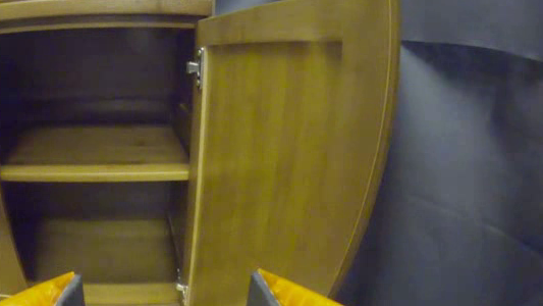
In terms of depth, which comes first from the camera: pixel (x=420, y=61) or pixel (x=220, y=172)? pixel (x=220, y=172)
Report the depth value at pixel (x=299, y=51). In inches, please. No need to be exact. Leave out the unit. 9
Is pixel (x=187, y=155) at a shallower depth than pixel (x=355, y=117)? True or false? false
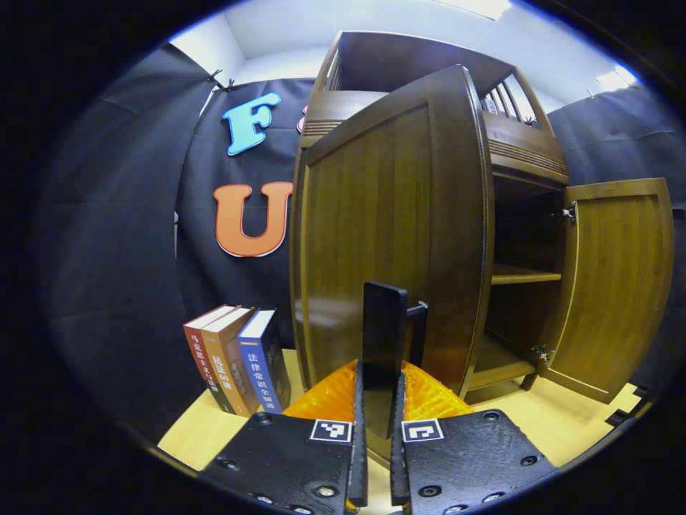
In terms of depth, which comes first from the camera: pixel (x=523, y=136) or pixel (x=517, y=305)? pixel (x=523, y=136)
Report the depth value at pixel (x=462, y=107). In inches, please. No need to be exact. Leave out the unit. 4
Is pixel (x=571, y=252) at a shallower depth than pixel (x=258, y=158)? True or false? true
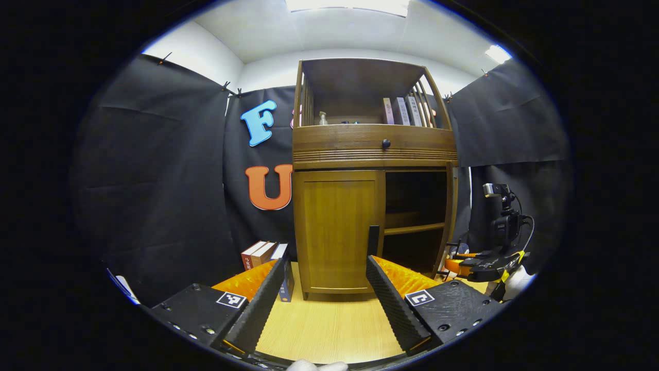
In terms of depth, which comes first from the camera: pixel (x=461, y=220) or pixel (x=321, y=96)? pixel (x=321, y=96)
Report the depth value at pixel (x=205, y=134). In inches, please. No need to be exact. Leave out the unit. 28
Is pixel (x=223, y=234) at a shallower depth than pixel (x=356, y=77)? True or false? false
